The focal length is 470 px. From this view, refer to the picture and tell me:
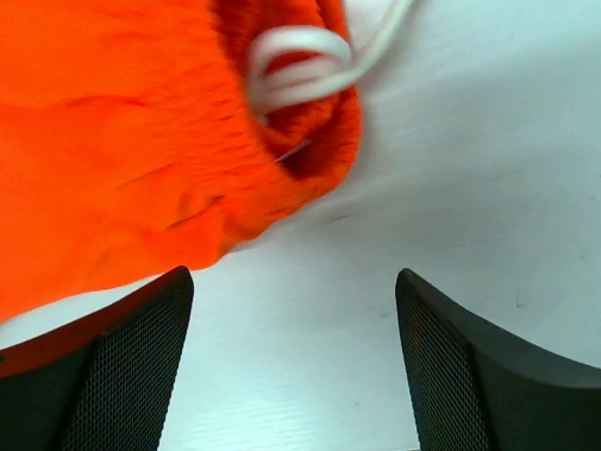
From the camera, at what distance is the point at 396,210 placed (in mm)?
210

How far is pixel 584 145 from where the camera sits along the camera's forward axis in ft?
0.594

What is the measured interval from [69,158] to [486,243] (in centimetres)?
19.5

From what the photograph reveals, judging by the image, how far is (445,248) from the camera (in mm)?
214

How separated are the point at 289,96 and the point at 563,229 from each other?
0.130 meters

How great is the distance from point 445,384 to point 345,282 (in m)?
0.136

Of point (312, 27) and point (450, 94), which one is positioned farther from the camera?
point (450, 94)

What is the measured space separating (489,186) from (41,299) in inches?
9.63

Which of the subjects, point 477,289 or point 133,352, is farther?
point 477,289

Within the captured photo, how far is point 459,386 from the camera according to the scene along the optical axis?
0.089 m

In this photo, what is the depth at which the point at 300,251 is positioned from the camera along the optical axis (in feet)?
0.758

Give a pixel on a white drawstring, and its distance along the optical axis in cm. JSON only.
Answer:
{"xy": [312, 60], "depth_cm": 17.2}

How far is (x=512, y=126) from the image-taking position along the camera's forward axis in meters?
0.184

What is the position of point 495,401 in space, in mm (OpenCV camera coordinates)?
(30, 27, 71)

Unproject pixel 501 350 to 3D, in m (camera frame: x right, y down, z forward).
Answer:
(0.037, 0.023, 0.083)

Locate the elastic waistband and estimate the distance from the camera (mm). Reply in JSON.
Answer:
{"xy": [288, 149], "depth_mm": 179}

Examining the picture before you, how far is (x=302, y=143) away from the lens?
188mm

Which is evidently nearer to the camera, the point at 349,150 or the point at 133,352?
the point at 133,352

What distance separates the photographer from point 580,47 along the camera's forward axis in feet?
0.547
